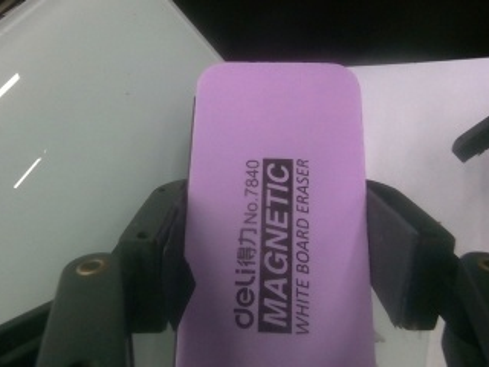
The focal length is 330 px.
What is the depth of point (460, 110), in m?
0.36
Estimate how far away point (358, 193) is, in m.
0.09
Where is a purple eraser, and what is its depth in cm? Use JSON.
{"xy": [278, 312], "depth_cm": 7.8}
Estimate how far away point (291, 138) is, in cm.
8.8
